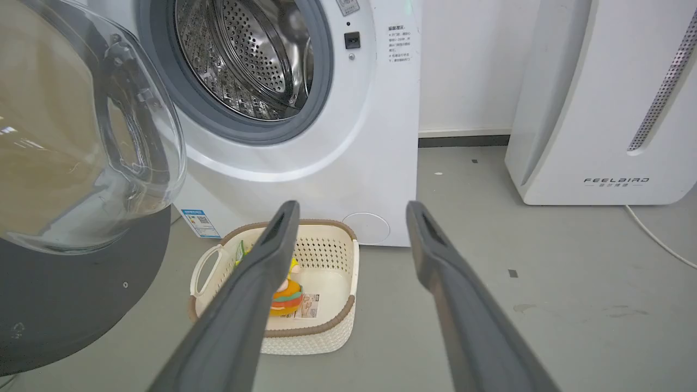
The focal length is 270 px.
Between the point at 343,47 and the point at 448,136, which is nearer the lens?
The point at 343,47.
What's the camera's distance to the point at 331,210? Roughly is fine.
61 cm.
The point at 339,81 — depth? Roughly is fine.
44 cm.
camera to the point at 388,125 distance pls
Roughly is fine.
45 cm.
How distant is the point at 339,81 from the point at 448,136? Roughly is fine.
66 cm.
